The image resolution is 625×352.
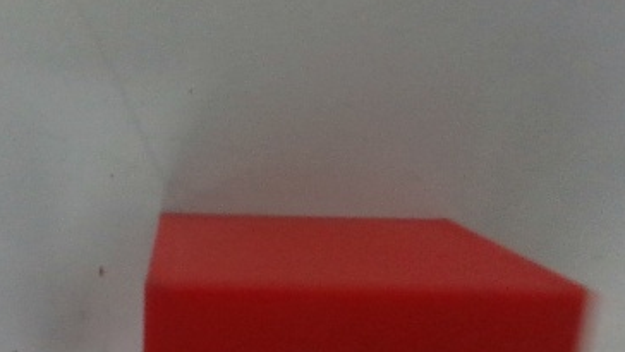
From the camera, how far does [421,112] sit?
0.423 ft

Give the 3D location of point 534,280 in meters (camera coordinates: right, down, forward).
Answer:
(0.029, 0.014, 0.105)

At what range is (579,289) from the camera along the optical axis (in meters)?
0.107

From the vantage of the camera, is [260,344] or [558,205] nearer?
[260,344]

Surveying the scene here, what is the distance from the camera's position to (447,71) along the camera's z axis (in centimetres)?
12.9

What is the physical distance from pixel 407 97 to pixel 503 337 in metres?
0.045

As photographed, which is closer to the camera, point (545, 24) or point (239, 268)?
point (239, 268)

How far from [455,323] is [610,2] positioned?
67mm

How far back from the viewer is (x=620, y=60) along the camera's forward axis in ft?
0.445

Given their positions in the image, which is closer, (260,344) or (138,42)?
(260,344)

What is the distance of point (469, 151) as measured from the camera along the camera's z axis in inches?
5.18

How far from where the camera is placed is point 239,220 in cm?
12.3

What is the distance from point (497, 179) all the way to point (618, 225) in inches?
0.92

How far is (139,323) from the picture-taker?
4.83 inches

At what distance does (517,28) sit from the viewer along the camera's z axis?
0.131 meters

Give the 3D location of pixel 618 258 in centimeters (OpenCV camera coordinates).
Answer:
(5.2, 1.4, 14.0)

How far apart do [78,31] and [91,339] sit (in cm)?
4.9

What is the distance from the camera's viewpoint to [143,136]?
0.392ft

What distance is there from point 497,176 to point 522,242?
12 millimetres

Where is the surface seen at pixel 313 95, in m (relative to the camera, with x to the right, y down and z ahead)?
(0.000, -0.013, 0.125)
